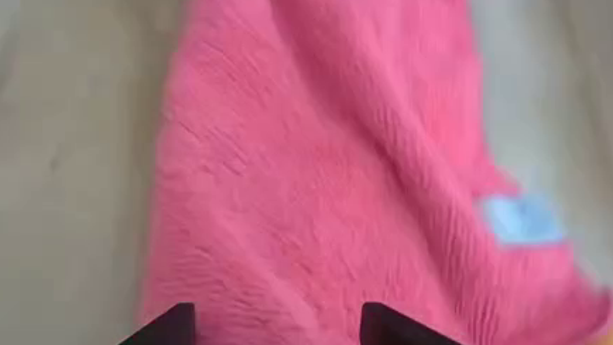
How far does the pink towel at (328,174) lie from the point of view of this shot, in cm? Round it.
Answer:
Approx. 16 cm.
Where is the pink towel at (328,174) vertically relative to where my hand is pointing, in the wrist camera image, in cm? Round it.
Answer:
Up 2 cm.
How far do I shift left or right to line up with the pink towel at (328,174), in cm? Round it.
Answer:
Right 2 cm.
